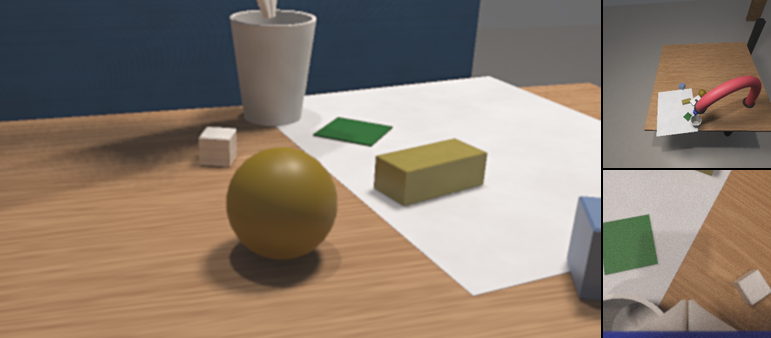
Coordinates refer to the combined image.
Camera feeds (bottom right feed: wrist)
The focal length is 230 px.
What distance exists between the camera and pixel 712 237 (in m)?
0.256

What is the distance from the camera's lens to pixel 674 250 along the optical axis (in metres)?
0.251

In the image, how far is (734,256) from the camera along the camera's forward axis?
0.255 m

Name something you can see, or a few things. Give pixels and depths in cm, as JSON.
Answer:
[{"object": "tile", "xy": [627, 244], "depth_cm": 24.6}, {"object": "block", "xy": [752, 287], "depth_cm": 22.8}]

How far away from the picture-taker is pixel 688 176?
260 mm

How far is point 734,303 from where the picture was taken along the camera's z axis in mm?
250

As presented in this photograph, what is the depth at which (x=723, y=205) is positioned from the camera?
26.0cm

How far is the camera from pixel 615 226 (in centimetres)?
24.8
